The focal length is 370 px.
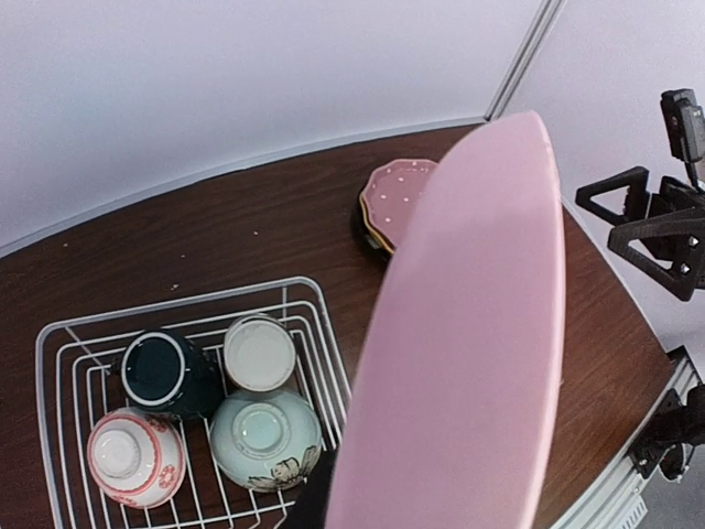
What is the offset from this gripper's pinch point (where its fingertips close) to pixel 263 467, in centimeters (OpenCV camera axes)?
(-9.2, 12.4, 21.0)

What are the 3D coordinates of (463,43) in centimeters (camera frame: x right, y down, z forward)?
(19.5, -44.6, 60.1)

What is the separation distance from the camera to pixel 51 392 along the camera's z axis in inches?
13.43

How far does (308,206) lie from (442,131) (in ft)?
1.21

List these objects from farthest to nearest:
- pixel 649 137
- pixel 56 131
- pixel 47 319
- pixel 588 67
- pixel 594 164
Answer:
1. pixel 594 164
2. pixel 588 67
3. pixel 649 137
4. pixel 47 319
5. pixel 56 131

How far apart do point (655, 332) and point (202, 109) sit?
940 mm

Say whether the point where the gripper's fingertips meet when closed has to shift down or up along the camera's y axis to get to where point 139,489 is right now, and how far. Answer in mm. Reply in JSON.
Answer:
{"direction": "down", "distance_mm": 151}

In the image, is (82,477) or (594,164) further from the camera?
(594,164)

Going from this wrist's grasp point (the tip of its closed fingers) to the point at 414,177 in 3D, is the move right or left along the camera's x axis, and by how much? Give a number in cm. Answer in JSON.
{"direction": "right", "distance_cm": 8.2}

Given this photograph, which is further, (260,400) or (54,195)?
(54,195)

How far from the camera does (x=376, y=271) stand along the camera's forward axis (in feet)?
1.73

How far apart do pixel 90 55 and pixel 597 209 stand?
58.6cm

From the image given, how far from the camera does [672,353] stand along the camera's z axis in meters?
0.59

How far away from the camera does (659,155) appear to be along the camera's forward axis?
519 millimetres

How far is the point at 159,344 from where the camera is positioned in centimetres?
30.3

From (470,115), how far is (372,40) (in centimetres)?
37.6

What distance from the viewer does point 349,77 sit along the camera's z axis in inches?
22.20

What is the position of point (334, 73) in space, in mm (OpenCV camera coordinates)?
(-45, -328, 542)

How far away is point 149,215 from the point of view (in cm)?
50.0

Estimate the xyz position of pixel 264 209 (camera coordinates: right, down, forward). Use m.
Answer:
(-0.147, -0.099, 0.544)

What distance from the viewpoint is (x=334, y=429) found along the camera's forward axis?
1.330ft

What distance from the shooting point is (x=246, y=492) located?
34.5 cm

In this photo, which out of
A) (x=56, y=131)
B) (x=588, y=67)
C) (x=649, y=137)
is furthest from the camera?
(x=588, y=67)

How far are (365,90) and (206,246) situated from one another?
1.251 ft

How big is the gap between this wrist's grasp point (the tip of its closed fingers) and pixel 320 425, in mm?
300

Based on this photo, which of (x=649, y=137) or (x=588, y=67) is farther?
(x=588, y=67)

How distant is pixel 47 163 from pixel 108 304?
0.756 ft
